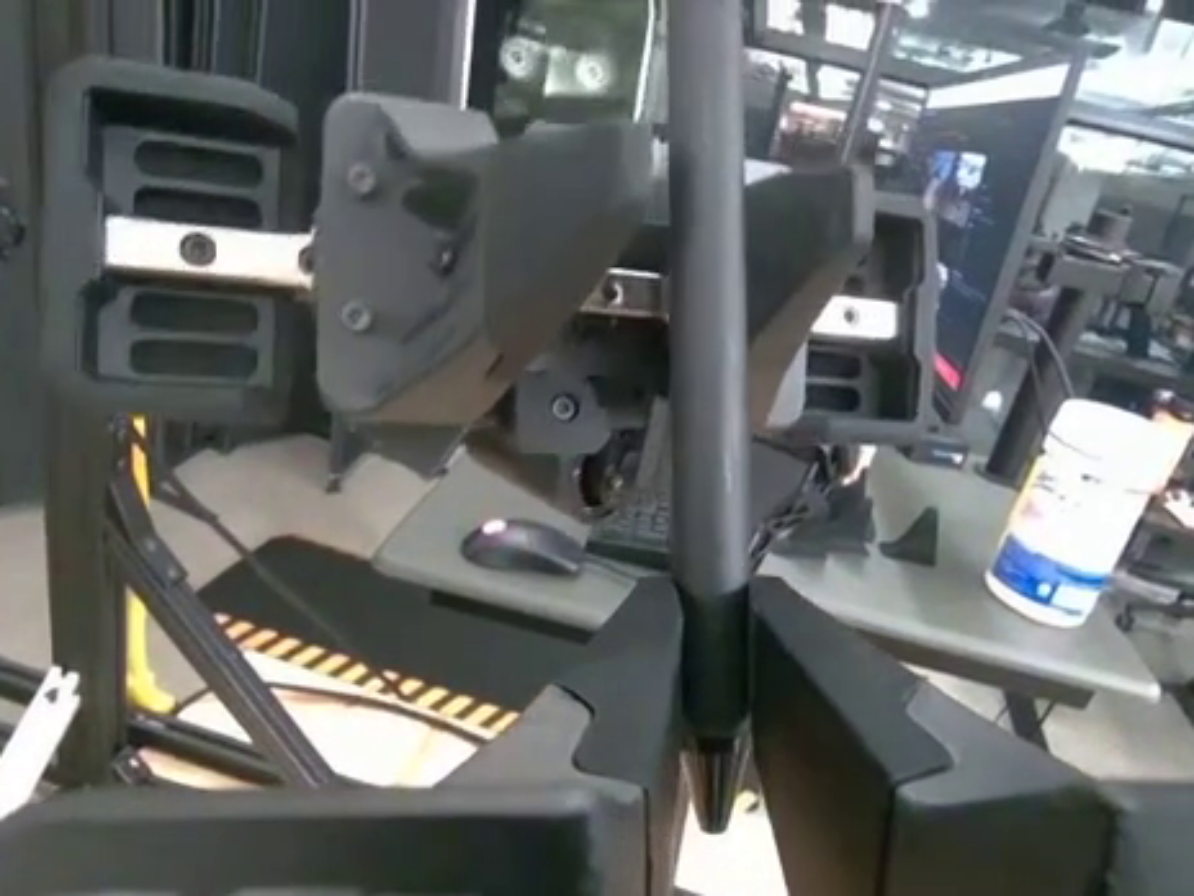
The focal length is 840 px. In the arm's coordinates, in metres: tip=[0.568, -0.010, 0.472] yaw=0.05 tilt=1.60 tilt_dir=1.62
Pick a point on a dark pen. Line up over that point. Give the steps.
Dark pen: pixel (706, 310)
Spot straight below the gripper: (724, 607)
Error right in the image ≈ -0.012 m
Error up in the image ≈ 0.004 m
Image right, in the arm's axes = (cos(yaw), sin(yaw)) = (cos(0.05), sin(0.05)) = (0.999, 0.050)
Image up, in the arm's axes = (-sin(yaw), cos(yaw)) = (-0.050, 0.999)
Move = error right × image right + error up × image up = -0.012 × (0.999, 0.050) + 0.004 × (-0.050, 0.999) = (-0.012, 0.003) m
New position = tip + move = (0.568, -0.010) + (-0.012, 0.003) = (0.556, -0.007) m
Length of the move = √((-0.012)² + 0.003²) = 0.012 m
Already lined up (within 0.02 m)? 0.012 < 0.02, so yes
